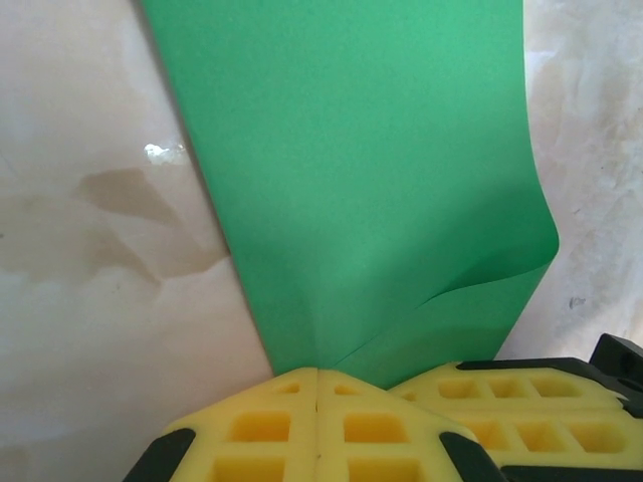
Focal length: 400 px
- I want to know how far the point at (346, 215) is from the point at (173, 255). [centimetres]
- 3.8 centimetres.
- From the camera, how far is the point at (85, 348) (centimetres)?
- 6.6 centimetres.
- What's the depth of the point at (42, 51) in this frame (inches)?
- 2.1 inches.
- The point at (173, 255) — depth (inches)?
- 2.8 inches.
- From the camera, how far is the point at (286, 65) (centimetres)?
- 7.4 centimetres.
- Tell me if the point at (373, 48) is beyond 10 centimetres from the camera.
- Nope.
